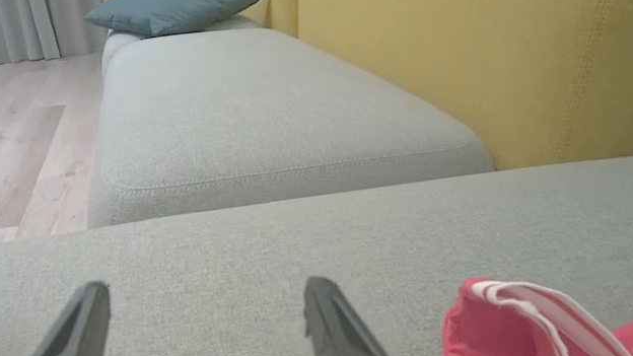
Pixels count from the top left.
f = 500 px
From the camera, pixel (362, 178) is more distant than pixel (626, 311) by 36 cm.
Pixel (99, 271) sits 36 cm from the camera.
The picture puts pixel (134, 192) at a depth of 60 cm.
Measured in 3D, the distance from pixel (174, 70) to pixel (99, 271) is 76 cm.
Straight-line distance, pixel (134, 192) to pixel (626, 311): 50 cm.
